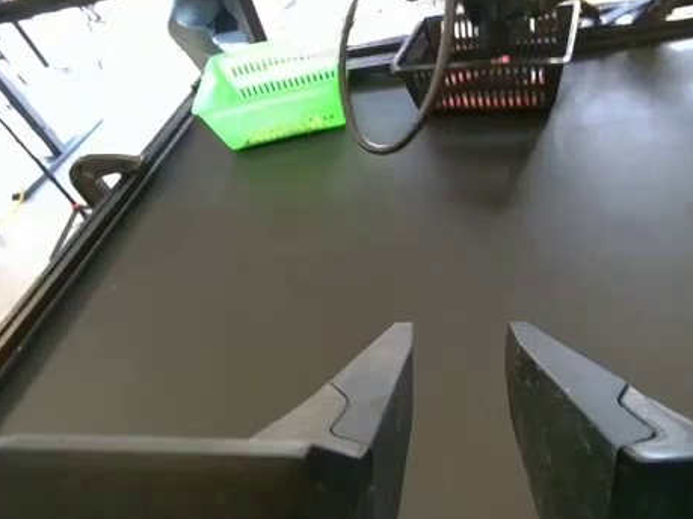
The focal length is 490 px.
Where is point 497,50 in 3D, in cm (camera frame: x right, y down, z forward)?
(15.5, -21.5, 48.7)

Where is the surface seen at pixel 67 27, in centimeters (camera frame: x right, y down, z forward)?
(-174.2, -145.7, 325.0)

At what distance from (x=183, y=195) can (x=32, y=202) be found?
2388mm

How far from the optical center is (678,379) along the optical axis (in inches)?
8.96

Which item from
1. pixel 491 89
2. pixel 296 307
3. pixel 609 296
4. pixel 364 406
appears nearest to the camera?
pixel 364 406

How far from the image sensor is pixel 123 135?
8.708 feet

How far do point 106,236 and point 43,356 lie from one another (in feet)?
0.408

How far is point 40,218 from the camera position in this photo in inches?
92.15

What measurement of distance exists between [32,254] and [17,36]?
1.892m

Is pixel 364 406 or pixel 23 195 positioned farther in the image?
pixel 23 195

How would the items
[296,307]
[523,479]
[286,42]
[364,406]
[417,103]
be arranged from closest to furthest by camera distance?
[364,406], [523,479], [296,307], [417,103], [286,42]

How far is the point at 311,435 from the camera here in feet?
0.201

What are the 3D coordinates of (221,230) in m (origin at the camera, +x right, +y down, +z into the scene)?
(-0.103, -0.025, 0.422)

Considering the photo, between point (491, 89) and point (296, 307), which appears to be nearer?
point (296, 307)

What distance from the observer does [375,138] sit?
1.520ft

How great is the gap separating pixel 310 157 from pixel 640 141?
28.6 cm

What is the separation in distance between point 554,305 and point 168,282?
0.929ft

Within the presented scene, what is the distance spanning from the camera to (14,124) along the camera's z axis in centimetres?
261.1

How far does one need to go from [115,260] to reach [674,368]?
416 mm

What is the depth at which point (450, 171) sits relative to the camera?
1.301 ft

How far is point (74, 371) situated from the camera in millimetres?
351

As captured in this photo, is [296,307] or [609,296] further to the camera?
[296,307]

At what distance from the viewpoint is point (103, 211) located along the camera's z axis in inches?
18.32
